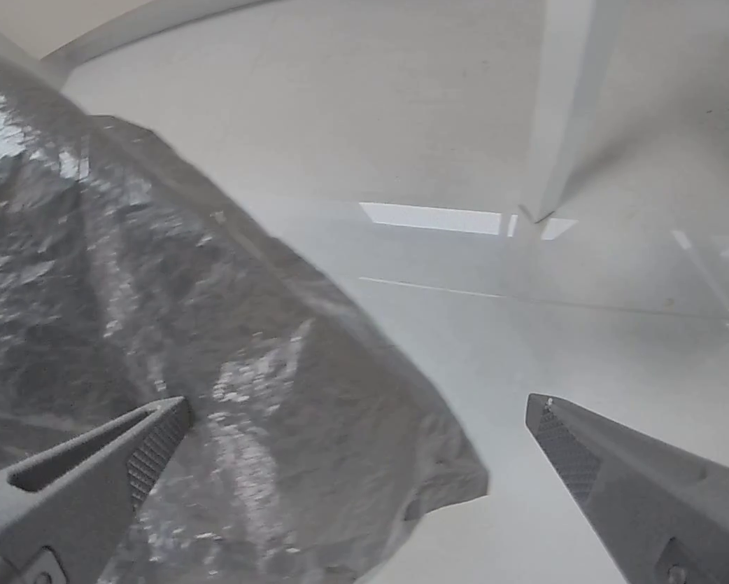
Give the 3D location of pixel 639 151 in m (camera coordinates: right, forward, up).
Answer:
(0.277, 0.292, 0.127)

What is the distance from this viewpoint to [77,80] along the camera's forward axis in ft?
2.31

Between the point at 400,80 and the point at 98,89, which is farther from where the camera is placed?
the point at 98,89

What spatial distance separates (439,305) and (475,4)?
394mm

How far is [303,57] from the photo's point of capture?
0.44 m

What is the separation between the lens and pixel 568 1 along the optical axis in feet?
0.34

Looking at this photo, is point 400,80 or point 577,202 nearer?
point 577,202

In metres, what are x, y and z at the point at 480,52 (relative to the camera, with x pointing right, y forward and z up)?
(0.144, 0.361, 0.278)

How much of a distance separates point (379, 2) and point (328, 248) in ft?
1.24

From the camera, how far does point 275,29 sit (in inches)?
18.78

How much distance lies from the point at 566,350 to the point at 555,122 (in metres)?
0.20

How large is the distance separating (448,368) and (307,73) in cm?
41.0

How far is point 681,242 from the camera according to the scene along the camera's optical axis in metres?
0.27

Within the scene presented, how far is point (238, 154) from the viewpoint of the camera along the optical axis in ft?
1.46

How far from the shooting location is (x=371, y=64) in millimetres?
404

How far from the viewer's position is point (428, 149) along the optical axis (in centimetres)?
36.2

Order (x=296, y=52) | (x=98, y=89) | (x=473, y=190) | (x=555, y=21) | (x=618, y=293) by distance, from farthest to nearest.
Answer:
(x=98, y=89) > (x=296, y=52) > (x=473, y=190) > (x=618, y=293) > (x=555, y=21)

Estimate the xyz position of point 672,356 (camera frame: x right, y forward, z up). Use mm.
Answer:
(265, 262, -67)

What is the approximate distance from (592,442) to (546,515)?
27.9 cm

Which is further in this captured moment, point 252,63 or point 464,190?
point 252,63

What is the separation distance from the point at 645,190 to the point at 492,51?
0.769 ft

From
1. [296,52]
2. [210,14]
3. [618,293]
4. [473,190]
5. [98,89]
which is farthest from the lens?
[98,89]

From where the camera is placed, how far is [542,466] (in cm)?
28.5
